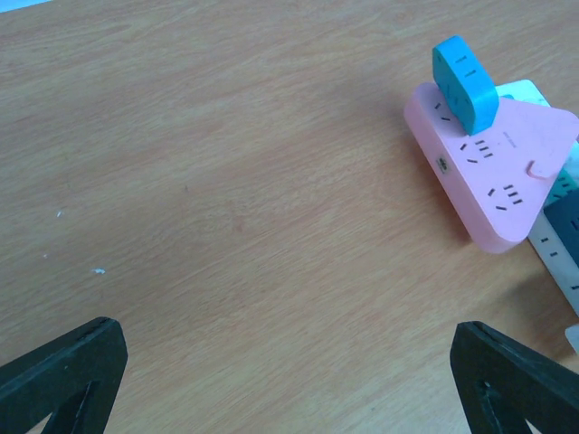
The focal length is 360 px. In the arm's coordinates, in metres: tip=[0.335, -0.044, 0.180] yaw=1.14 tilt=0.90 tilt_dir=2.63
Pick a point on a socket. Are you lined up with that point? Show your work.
Socket: at (529, 139)
Where the gripper would land if lowered straight down: (267, 366)
Error right in the image ≈ 0.198 m
Error up in the image ≈ 0.164 m
Image right, in the arm's axes = (cos(yaw), sin(yaw)) = (cos(1.14), sin(1.14)) = (0.418, 0.909)
Image up, in the arm's axes = (-sin(yaw), cos(yaw)) = (-0.909, 0.418)
Move = error right · image right + error up · image up = 0.198 · (0.418, 0.909) + 0.164 · (-0.909, 0.418) = (-0.066, 0.249) m
Goal = tip + move = (0.335, -0.044) + (-0.066, 0.249) = (0.269, 0.205) m
Distance to move = √((-0.066)² + 0.249²) = 0.258 m
Lined up (within 0.02 m)? 0.258 ≥ 0.02, so no
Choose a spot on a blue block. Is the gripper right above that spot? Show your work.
Blue block: at (467, 88)
Where the gripper would land if lowered straight down: (267, 366)
Error right in the image ≈ 0.129 m
Error up in the image ≈ 0.175 m
Image right, in the arm's axes = (cos(yaw), sin(yaw)) = (cos(1.14), sin(1.14)) = (0.418, 0.909)
Image up, in the arm's axes = (-sin(yaw), cos(yaw)) = (-0.909, 0.418)
Move = error right · image right + error up · image up = 0.129 · (0.418, 0.909) + 0.175 · (-0.909, 0.418) = (-0.105, 0.190) m
Goal = tip + move = (0.335, -0.044) + (-0.105, 0.190) = (0.230, 0.146) m
Distance to move = √((-0.105)² + 0.190²) = 0.217 m
Lined up (within 0.02 m)? 0.217 ≥ 0.02, so no
